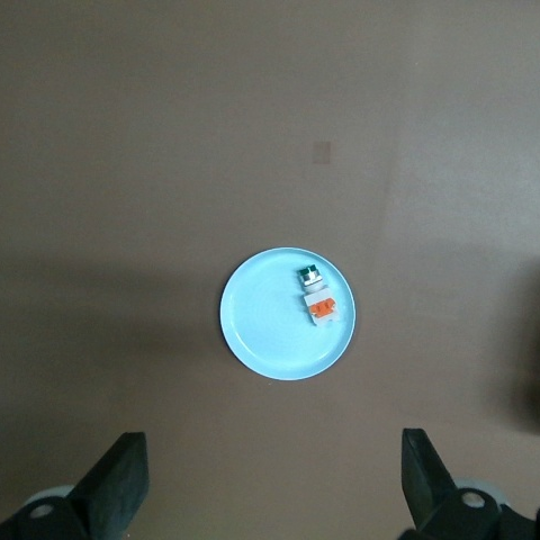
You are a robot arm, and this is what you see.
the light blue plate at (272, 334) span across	0.184 meters
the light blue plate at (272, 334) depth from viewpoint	0.611 meters
